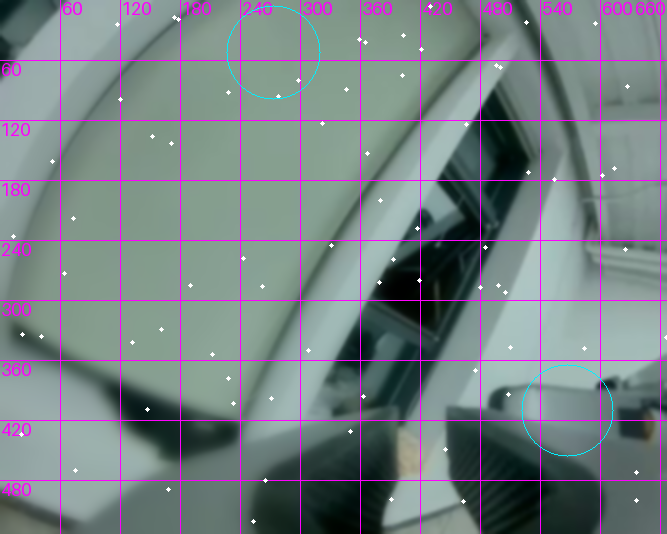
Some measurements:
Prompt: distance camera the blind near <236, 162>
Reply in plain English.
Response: It's roughly 63.6 cm from the lens.

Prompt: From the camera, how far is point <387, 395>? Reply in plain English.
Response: That's 129.0 cm.

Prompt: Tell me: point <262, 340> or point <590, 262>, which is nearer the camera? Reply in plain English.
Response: Point <262, 340>, by the look of it.

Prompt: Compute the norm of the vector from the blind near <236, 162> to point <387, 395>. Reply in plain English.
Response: Approximately 129.2 cm.

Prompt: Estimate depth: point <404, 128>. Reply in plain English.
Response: Close to 80.6 cm.

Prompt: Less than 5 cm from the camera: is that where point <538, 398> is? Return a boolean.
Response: False

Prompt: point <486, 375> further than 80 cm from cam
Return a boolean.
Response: True

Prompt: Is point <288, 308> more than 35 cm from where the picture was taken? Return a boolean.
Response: True

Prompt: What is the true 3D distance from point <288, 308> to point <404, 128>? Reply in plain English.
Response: The distance is about 70.7 cm.

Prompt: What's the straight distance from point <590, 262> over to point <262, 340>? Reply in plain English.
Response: Roughly 290.0 cm.

